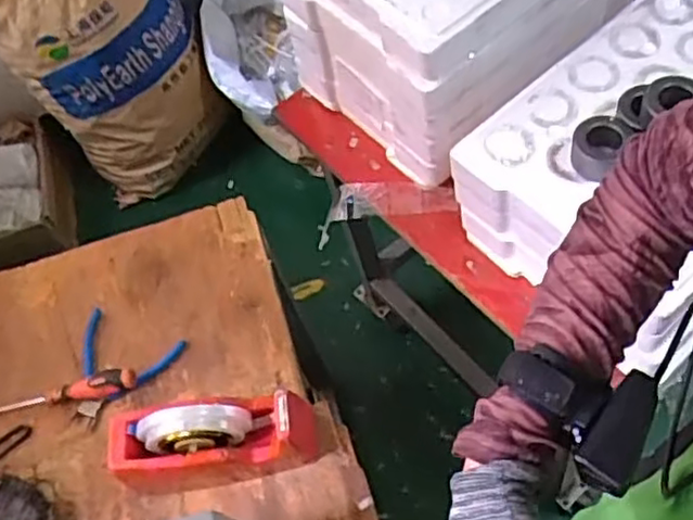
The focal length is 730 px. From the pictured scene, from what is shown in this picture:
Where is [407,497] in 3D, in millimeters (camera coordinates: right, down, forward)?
(118, 444, 1382)

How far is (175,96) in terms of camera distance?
1607mm

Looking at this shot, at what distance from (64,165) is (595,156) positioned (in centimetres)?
136.3

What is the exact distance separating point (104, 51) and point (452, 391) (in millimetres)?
969

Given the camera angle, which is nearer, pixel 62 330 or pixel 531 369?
pixel 531 369

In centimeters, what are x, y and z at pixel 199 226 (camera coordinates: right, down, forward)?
(-19.6, -4.7, 100.2)

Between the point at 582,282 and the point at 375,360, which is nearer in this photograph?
the point at 582,282

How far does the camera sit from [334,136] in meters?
1.013

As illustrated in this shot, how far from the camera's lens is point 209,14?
1617mm

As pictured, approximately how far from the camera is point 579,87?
79.0 centimetres

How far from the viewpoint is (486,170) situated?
756mm

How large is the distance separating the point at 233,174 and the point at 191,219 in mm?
772

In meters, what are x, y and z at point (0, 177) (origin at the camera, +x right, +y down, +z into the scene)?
(-0.742, -0.182, 1.638)

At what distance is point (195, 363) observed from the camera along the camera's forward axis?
911 millimetres

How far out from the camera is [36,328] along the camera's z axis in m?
0.959

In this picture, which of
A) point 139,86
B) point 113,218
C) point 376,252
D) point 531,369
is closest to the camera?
point 531,369

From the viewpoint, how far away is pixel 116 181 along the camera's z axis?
1.743m

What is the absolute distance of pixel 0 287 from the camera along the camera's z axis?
0.988m

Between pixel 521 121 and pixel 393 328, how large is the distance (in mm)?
857

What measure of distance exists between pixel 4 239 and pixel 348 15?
1096mm

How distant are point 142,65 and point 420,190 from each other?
0.844 meters

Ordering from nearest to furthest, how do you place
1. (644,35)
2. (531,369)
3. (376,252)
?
(531,369)
(644,35)
(376,252)

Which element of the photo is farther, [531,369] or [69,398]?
[69,398]
